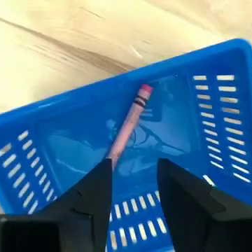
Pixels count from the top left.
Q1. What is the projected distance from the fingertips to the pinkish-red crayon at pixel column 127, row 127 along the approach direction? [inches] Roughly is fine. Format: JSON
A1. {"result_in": 2}

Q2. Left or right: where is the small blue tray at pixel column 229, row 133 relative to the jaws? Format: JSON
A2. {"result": "right"}

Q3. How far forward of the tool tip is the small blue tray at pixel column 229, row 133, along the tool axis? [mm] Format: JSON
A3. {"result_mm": 38}

